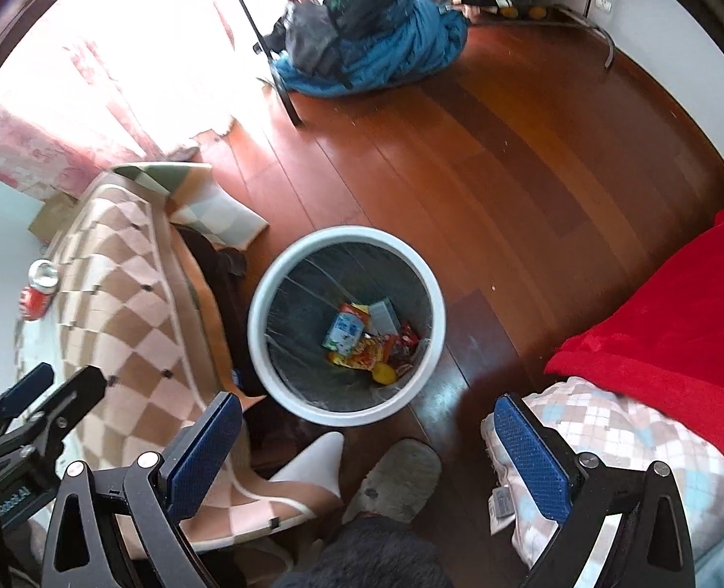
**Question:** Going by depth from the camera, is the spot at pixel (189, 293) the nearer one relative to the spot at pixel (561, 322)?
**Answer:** yep

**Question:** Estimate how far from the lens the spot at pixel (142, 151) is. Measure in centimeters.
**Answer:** around 77.0 centimeters

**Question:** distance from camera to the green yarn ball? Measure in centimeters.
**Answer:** I don't see the green yarn ball anywhere in the frame.

